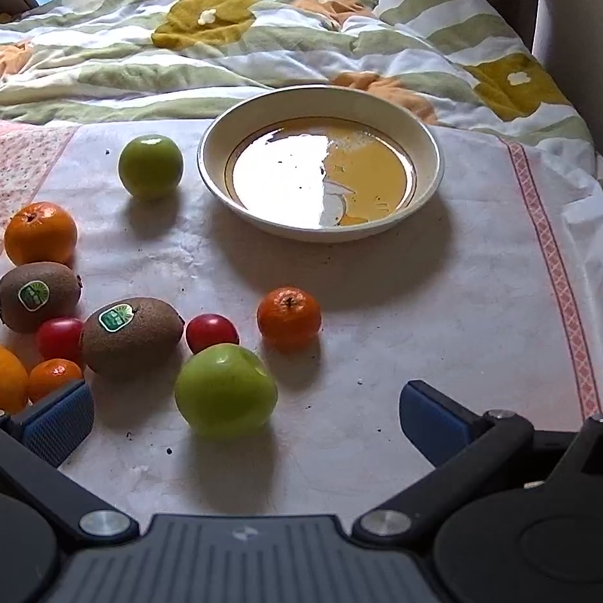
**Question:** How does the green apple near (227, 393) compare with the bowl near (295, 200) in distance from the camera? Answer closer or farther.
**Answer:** closer

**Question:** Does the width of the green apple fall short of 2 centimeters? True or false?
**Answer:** false

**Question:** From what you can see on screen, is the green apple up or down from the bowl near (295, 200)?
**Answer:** down

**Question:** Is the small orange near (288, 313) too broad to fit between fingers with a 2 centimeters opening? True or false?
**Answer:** true

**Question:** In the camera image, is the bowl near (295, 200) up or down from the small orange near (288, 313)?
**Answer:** up

